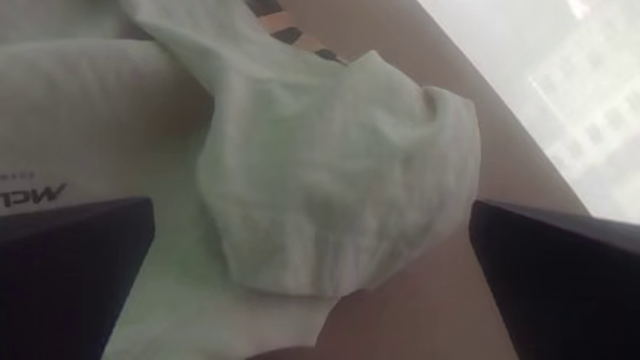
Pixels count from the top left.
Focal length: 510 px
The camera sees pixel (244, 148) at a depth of 0.229 m.
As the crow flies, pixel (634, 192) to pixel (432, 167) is 0.501 m.
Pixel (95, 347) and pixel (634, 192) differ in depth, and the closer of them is pixel (95, 347).
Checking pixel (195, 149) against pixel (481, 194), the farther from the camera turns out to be pixel (481, 194).
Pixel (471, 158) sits 0.292 m from the camera.
